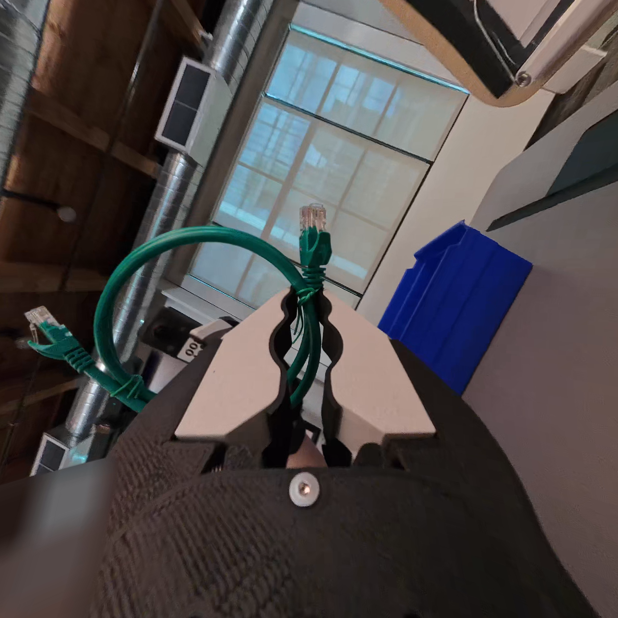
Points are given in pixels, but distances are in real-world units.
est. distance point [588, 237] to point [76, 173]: 320 cm.
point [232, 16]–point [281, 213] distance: 159 cm.
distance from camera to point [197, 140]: 219 cm.
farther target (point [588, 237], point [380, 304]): Point [380, 304].
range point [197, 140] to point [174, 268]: 153 cm.
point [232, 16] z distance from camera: 212 cm.
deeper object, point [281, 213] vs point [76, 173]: Point [281, 213].
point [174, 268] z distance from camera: 318 cm.
